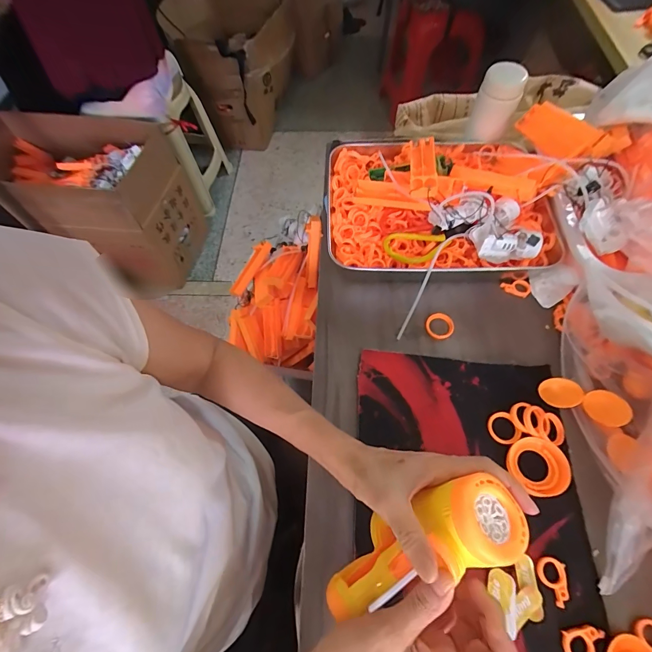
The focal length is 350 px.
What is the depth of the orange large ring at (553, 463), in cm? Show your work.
Edge pixels: (506, 467), (570, 467)
Real span ~ 6.8 cm
Span in pixels = 570 - 506 = 64 px
Depth = focal length * real span / span in pixels = 350 * 6.8 / 64 = 37.2 cm
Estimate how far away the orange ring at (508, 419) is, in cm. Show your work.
Edge pixels: (493, 413), (512, 444)
Real span ~ 4.0 cm
Span in pixels = sqrt((512 - 493)**2 + (444 - 413)**2) = 36 px
Depth = focal length * real span / span in pixels = 350 * 4.0 / 36 = 38.9 cm
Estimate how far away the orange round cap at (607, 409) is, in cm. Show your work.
Edge pixels: (585, 394), (629, 422)
Real span ~ 5.8 cm
Span in pixels = sqrt((629 - 585)**2 + (422 - 394)**2) = 52 px
Depth = focal length * real span / span in pixels = 350 * 5.8 / 52 = 39.0 cm
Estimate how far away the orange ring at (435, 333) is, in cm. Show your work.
Edge pixels: (424, 326), (454, 326)
Real span ~ 3.9 cm
Span in pixels = 454 - 424 = 30 px
Depth = focal length * real span / span in pixels = 350 * 3.9 / 30 = 45.5 cm
